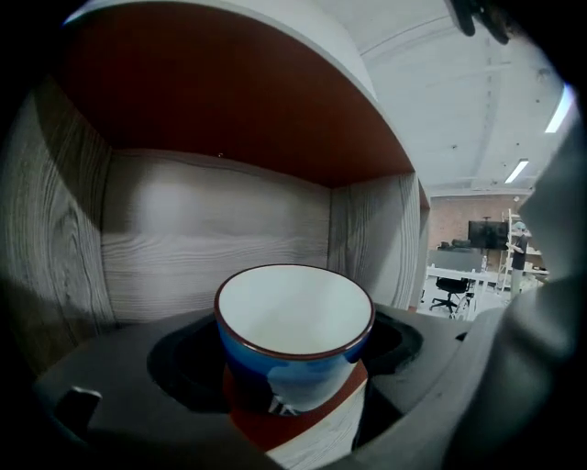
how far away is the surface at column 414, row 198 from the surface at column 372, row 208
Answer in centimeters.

Around 5.1 cm.

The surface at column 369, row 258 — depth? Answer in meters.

Around 0.164 m.

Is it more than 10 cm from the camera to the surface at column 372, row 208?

Yes.

